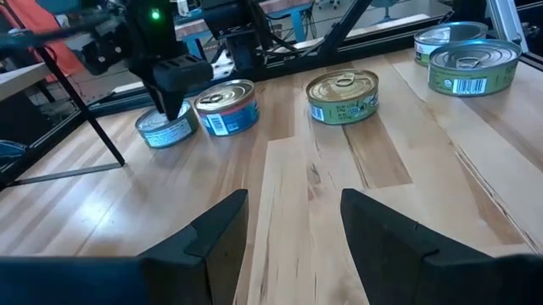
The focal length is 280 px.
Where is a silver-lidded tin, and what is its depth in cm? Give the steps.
Location: (451, 32)
Opposite edges: (416, 51), (477, 22)
Size in the image = sqrt((477 - 416)**2 + (51 - 22)**2) = 68 px
Actual size ~ 9.1 cm
Depth = focal length * actual size / size in the image = 280 * 9.1 / 68 = 37.5 cm
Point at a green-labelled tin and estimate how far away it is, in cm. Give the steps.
Location: (342, 91)
Opposite edges: (308, 97), (377, 97)
Size in the image = 377 - 308 = 69 px
Actual size ~ 7.8 cm
Depth = focal length * actual size / size in the image = 280 * 7.8 / 69 = 31.7 cm
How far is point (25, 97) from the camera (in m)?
2.927
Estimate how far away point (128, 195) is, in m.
0.313
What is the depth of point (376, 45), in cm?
45.1
